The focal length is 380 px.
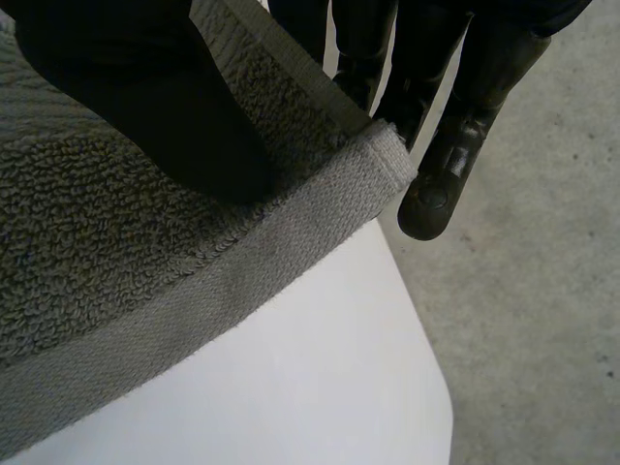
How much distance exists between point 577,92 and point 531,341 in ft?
1.082

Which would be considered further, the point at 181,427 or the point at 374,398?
the point at 374,398

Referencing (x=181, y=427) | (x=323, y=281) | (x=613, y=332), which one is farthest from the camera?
(x=613, y=332)

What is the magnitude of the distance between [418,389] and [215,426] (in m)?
0.343

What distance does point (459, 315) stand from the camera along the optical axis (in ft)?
1.844

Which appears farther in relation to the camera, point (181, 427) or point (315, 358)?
point (315, 358)

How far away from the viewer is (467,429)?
59.2 centimetres

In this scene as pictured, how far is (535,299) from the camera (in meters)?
0.516

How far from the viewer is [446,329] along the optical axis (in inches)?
22.62

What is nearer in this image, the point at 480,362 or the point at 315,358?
the point at 315,358

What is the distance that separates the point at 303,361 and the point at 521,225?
373 mm

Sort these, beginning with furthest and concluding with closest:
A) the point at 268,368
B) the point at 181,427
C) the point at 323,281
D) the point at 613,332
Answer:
the point at 613,332 > the point at 323,281 > the point at 268,368 > the point at 181,427

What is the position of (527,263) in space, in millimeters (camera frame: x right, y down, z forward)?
(298, 47, 511)

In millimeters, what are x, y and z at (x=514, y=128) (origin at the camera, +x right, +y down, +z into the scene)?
(267, -129, 486)

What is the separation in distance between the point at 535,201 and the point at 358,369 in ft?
1.070

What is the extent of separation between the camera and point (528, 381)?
541 mm

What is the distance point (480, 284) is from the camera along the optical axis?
0.540 meters

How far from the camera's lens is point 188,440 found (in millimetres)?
197

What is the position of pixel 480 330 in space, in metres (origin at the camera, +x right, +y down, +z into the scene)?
(0.254, 0.148, 0.554)

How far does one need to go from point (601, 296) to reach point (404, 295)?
0.246m

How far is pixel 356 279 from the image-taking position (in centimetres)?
42.8

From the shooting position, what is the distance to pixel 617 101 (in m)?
0.439

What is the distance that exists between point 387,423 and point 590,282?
1.078ft
